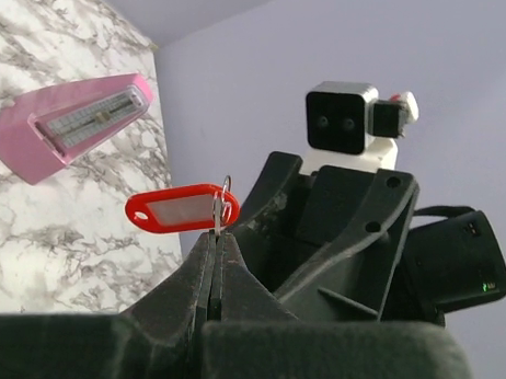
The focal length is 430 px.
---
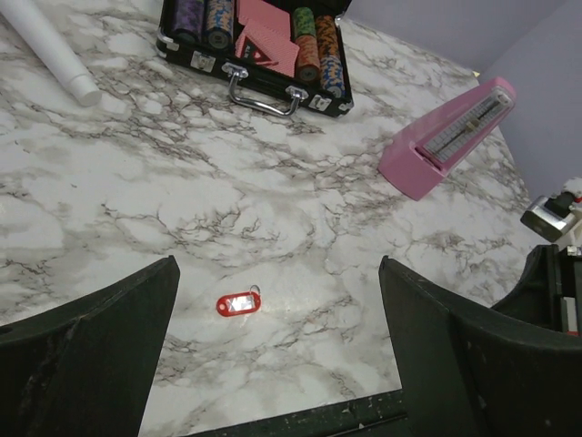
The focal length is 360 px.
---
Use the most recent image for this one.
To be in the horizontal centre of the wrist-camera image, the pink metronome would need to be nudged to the left.
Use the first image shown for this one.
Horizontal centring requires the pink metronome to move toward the right.
